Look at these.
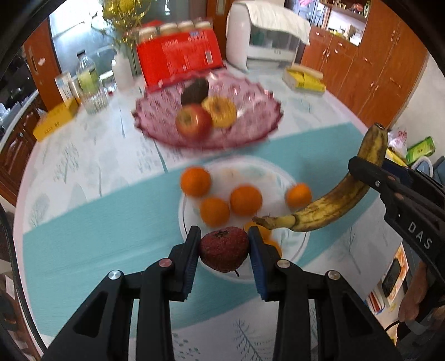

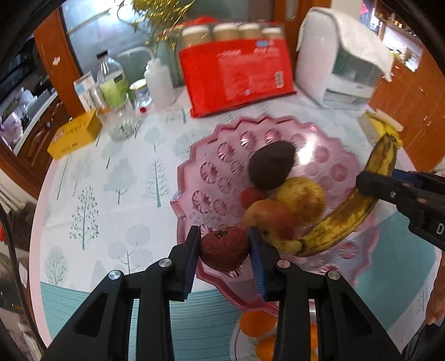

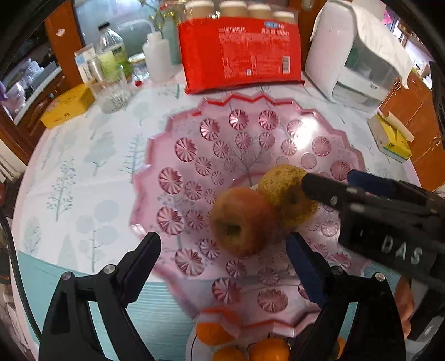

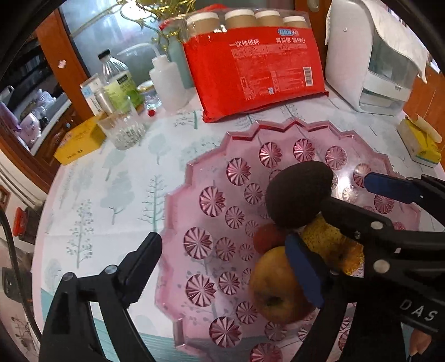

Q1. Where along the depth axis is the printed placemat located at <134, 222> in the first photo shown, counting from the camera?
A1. Roughly 0.226 m.

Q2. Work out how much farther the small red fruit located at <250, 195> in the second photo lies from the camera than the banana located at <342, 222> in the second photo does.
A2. 0.106 m farther.

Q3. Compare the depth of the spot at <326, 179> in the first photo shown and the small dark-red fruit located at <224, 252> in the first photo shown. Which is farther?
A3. The spot at <326, 179> in the first photo shown sits farther back.

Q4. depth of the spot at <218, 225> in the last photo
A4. About 0.163 m from the camera.

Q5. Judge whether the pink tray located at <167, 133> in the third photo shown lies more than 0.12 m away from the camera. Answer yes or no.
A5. Yes

